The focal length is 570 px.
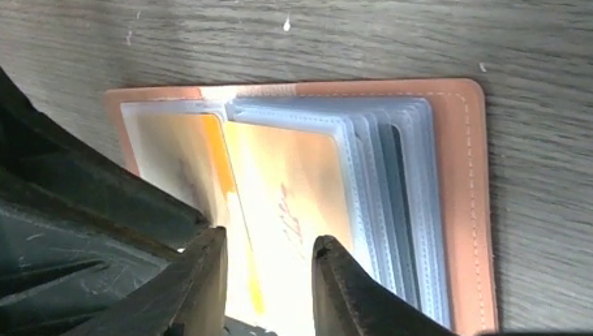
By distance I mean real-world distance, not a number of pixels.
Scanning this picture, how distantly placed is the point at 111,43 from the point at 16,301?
4.22 inches

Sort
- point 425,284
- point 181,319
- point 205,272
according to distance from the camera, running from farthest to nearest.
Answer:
1. point 425,284
2. point 205,272
3. point 181,319

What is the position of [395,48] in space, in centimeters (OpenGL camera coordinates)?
(2.7, 3.2, -15.4)

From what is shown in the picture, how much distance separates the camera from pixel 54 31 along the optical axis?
24.8 cm

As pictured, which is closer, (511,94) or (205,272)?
(205,272)

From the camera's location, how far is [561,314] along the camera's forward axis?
0.512 feet

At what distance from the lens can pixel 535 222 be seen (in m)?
0.150

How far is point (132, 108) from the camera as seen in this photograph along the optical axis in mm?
229

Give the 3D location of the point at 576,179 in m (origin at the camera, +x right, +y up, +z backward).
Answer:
(0.068, -0.003, -0.139)

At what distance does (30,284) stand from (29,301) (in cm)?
1.2

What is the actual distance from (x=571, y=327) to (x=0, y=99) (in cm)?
19.3

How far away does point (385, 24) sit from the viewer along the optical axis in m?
0.153

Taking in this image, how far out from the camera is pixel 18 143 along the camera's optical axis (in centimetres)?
19.6

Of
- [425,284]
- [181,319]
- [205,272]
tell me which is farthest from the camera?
[425,284]

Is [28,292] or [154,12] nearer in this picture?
[28,292]

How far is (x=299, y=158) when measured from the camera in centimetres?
16.7

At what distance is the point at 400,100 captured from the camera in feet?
0.506

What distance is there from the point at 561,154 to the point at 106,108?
185 millimetres

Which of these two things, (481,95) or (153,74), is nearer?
(481,95)

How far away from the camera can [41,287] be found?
17.3cm

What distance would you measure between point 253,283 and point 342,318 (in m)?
0.137

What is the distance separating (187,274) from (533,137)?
0.091m

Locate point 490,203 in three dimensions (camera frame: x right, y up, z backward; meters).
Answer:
(0.053, -0.010, -0.156)
